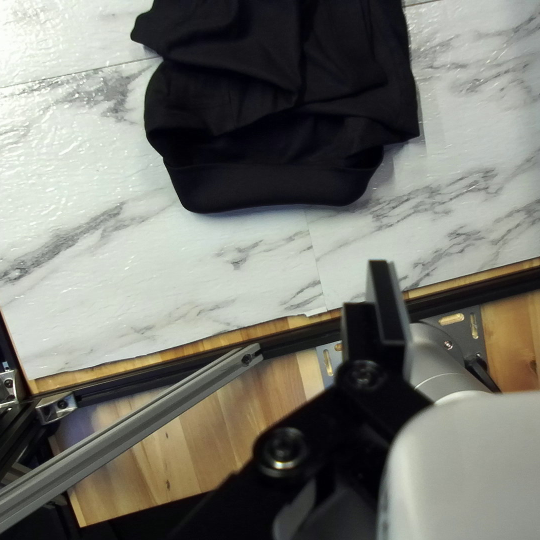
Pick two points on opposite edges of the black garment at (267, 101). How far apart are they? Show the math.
Actual size ≈ 25.1 cm
Edge pixels: (145, 108), (415, 93)
Size in pixels = √((415 - 145)² + (108 - 93)²) = 270 px
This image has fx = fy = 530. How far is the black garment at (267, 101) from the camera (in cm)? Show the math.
Depth = focal length · actual size / size in pixels = 530 · 25.1 / 270 = 49.3 cm
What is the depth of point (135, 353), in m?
0.532
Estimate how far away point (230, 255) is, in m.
0.528
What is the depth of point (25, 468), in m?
0.488
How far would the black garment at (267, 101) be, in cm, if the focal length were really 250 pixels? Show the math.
Depth = focal length · actual size / size in pixels = 250 · 25.1 / 270 = 23.2 cm
